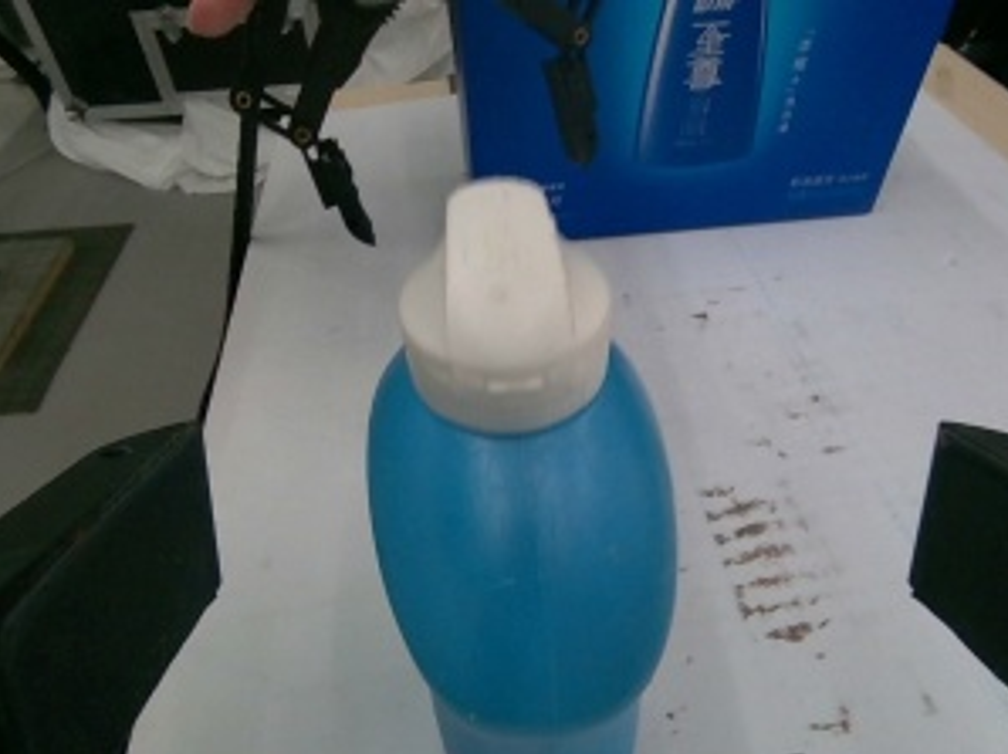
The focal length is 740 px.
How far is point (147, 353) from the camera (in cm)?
138.2
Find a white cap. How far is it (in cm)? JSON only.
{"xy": [478, 380], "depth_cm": 10.4}
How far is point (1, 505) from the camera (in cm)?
115.4
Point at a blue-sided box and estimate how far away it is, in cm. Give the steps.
Position in the image: (695, 113)
Opposite edges: (465, 118), (904, 118)
Span in the image = 904 - 465 = 439 px
Real span ≈ 24.4 cm
Distance from the camera = focal length · real span / span in the image = 740 · 24.4 / 439 = 41.1 cm
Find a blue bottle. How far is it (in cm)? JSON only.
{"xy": [519, 481], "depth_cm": 11.2}
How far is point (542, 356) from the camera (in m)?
0.103
